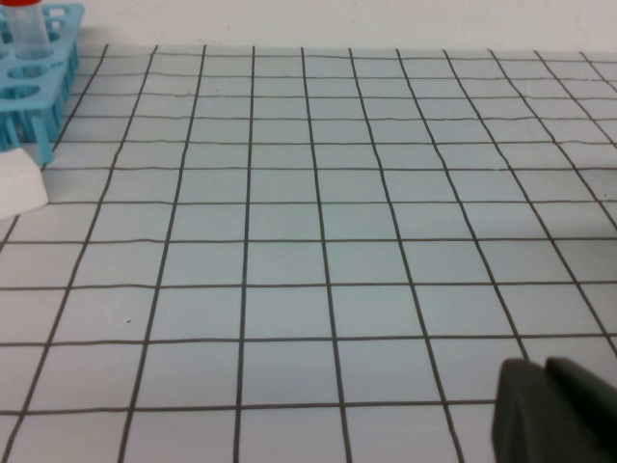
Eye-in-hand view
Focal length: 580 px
What's the depth to point <327, 115>? Answer: Around 46.2 cm.
Depth of point <331, 232> from the viewer? Answer: Around 35.2 cm.
Give me the depth of point <198, 85>. Answer: Around 48.7 cm.
how far apart point <370, 440> and point <331, 232> Answer: Around 13.7 cm.
From where this photo was taken, how far away is point <267, 74>? Answer: Around 50.9 cm.
Tell me how far into the scene point <384, 403> sits, measured from the camera. Answer: Around 26.4 cm.
Given point <370, 440> and point <132, 296>, return the one farther from the camera. Answer: Point <132, 296>.
Calculate the distance from point <384, 403> to point <198, 85>. Answer: Around 32.5 cm.
